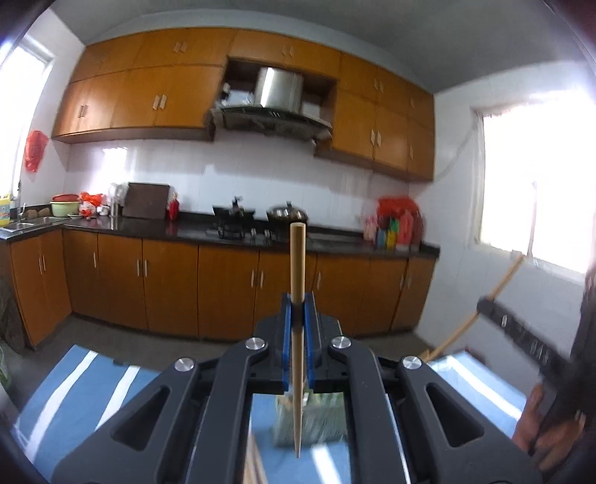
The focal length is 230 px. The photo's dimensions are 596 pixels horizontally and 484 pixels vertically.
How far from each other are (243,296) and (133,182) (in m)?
1.381

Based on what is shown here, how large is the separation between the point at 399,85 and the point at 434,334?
2304 millimetres

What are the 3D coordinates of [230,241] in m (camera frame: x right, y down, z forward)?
(-0.398, -0.009, 1.337)

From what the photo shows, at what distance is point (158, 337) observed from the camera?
4.291ft

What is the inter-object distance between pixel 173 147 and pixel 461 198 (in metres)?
2.464

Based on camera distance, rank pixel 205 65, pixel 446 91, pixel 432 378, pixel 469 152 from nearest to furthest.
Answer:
pixel 432 378
pixel 205 65
pixel 469 152
pixel 446 91

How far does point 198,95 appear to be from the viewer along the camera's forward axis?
49.20 inches

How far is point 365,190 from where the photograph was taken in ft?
6.877

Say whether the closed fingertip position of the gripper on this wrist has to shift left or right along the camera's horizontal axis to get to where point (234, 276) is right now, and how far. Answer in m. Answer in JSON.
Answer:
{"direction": "left", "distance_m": 0.387}

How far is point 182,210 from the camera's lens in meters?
1.713

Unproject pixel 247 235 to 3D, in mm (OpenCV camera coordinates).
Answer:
(-325, -49, 1477)

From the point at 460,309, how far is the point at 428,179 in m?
1.220

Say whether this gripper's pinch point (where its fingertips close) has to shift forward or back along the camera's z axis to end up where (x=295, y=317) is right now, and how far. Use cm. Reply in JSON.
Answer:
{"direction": "back", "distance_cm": 2.0}

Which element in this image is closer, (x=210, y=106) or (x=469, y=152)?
(x=210, y=106)

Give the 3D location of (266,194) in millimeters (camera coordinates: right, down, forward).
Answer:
(-253, -404, 1874)

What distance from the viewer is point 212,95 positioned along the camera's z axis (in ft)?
4.187

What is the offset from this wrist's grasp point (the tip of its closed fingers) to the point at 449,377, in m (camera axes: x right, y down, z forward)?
(0.449, 0.363, 0.345)

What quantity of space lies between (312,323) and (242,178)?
185.4cm

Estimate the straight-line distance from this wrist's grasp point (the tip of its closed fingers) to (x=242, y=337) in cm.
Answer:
151.6

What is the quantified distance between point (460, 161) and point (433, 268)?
0.996m

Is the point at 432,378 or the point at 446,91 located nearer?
the point at 432,378

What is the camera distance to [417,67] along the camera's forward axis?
5.008 feet

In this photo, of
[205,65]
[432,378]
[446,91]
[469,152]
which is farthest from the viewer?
[446,91]

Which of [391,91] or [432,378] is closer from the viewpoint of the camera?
[432,378]

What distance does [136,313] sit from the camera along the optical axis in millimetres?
1229

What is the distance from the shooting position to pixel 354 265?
5.126 ft

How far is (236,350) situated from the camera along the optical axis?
0.071 metres
